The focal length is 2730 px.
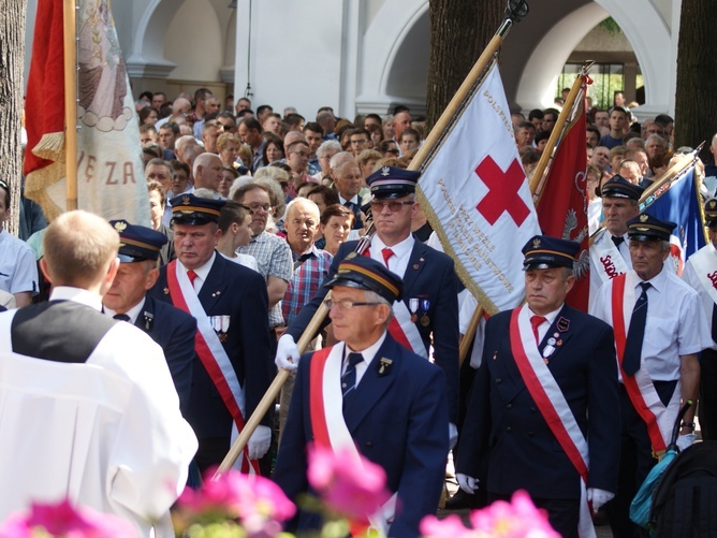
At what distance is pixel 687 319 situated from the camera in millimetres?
14194

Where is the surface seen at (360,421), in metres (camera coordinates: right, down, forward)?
(0.01, 0.53, 9.45)

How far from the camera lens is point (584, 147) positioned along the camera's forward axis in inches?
632

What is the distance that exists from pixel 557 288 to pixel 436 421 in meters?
3.10

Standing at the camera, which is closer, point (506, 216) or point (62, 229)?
point (62, 229)

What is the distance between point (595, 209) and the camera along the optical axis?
22.3 m

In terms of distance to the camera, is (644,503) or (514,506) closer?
(514,506)

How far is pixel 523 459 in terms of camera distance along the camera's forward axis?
39.8 feet

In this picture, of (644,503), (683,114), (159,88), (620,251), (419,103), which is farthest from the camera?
(159,88)

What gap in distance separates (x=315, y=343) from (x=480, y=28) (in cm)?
438

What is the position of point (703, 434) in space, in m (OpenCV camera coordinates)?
(2.26, 1.08, 17.93)

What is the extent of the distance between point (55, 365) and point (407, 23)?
38.6 metres

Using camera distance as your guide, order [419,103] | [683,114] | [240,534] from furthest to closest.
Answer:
1. [419,103]
2. [683,114]
3. [240,534]

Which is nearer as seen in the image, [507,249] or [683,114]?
[507,249]

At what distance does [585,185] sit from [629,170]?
232 inches

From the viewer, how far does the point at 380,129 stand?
34564mm

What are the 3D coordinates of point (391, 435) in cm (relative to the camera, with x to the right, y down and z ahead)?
(11, 57, 941)

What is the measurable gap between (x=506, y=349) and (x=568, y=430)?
52 cm

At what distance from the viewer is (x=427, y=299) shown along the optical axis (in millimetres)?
12892

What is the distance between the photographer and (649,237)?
14.4 metres

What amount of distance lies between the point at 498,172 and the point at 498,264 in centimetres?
51

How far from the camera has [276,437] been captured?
54.7 feet

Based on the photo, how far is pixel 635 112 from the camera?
43955 millimetres
